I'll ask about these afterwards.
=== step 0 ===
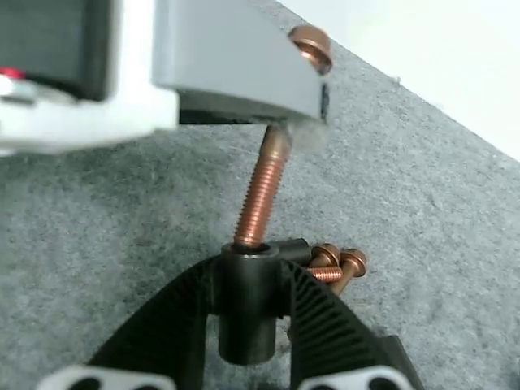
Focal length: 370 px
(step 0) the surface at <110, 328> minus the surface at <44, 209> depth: -3.1 cm
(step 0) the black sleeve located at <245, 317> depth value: 11.1 cm
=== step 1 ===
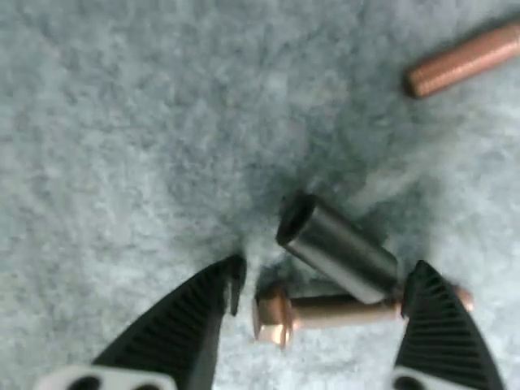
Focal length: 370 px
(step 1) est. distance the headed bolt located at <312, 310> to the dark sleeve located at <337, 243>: 2.5 cm
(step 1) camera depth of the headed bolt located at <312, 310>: 10.9 cm
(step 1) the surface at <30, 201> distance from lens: 9.3 cm
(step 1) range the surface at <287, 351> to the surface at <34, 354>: 7.9 cm
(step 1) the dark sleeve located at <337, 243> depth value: 9.7 cm
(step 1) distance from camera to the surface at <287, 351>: 12.1 cm
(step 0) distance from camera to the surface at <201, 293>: 10.4 cm
